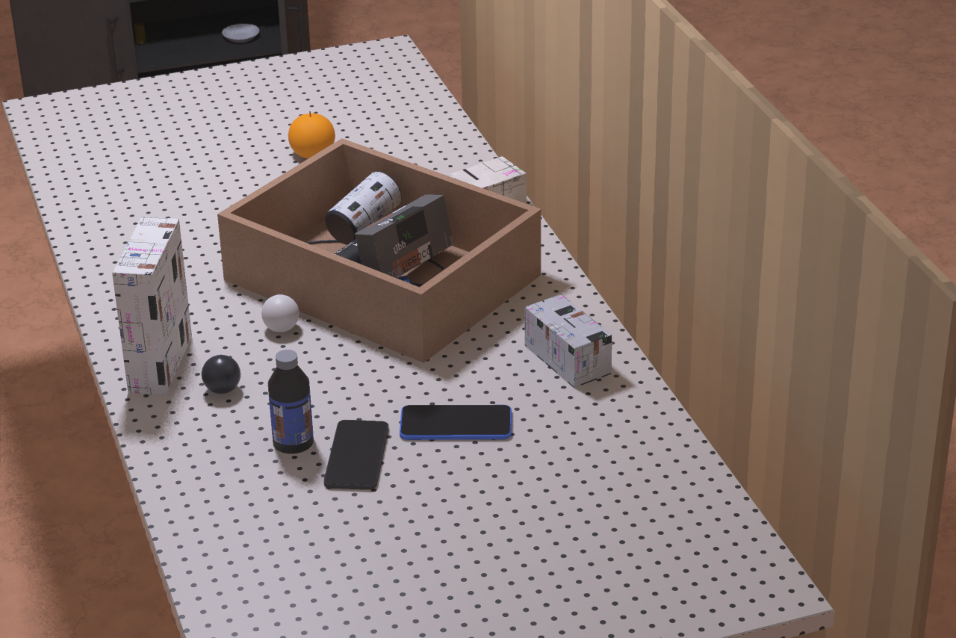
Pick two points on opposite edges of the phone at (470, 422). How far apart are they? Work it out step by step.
Real size ≈ 15.6 cm
Endpoints: (400, 422), (511, 422)
Size in the image = 511 - 400 = 111 px
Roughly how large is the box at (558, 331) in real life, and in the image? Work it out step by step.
Real size ≈ 15.7 cm
Endpoints: (528, 305), (608, 374)
Size in the image = √((608 - 528)² + (374 - 305)²) = 106 px
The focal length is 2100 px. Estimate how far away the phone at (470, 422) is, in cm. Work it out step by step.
Distance = focal length · real size / size in the image = 2100 · 15.6 / 111 = 295.1 cm
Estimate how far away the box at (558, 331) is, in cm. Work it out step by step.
Distance = focal length · real size / size in the image = 2100 · 15.7 / 106 = 311.0 cm
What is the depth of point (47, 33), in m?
4.809
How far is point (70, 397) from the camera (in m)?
4.204
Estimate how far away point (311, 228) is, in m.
3.427
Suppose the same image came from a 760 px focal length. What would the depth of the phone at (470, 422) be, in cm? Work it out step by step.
Distance = focal length · real size / size in the image = 760 · 15.6 / 111 = 106.8 cm
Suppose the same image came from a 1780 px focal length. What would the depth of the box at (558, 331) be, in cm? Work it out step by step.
Distance = focal length · real size / size in the image = 1780 · 15.7 / 106 = 263.6 cm
